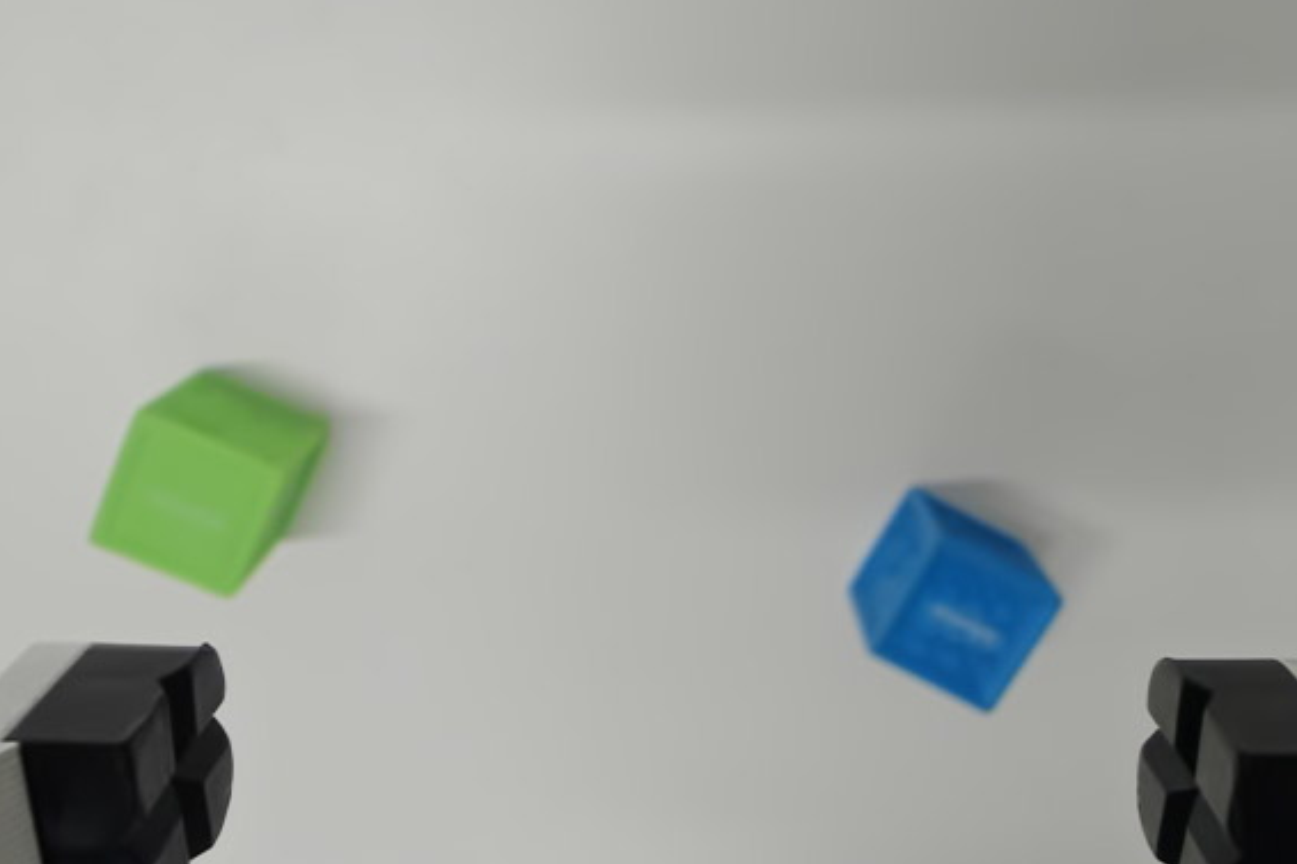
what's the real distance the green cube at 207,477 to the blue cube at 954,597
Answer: 26.7 cm
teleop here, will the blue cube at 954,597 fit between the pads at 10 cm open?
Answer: yes
